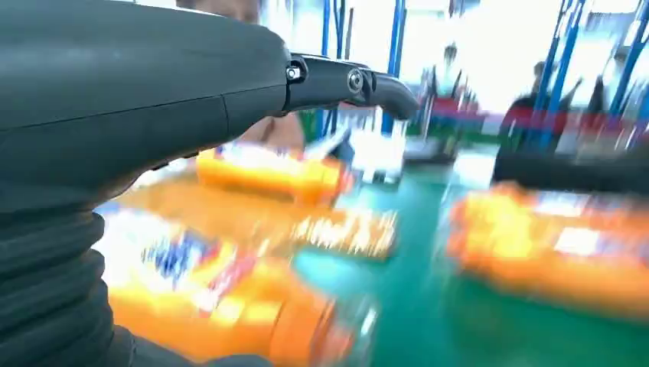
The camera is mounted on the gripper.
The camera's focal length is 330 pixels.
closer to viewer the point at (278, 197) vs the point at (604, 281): The point at (604, 281).
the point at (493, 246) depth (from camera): 33.4 cm.
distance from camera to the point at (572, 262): 30.2 cm.
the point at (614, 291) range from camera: 28.8 cm.
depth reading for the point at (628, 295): 28.5 cm.
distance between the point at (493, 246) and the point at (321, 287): 18.2 cm.
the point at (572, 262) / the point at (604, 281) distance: 2.7 cm.
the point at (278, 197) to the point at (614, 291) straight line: 45.8 cm.
